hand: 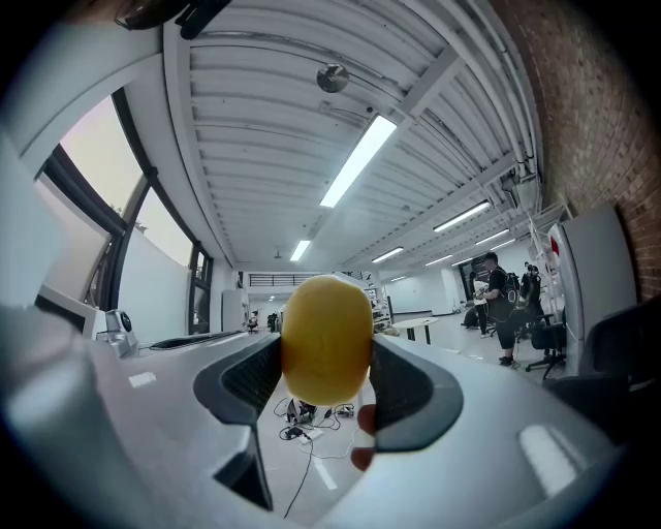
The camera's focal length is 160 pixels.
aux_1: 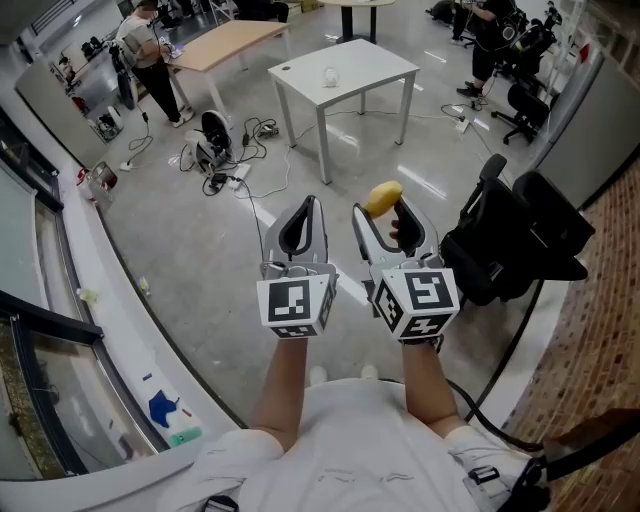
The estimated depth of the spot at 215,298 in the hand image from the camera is 2.69 m.
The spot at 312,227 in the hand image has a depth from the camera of 2.82 m.
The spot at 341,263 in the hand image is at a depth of 5.21 m.
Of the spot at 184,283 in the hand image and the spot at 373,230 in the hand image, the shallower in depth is the spot at 184,283 in the hand image.
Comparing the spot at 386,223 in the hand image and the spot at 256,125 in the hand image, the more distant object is the spot at 386,223 in the hand image.
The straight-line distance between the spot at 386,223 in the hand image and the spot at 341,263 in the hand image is 2.51 m.
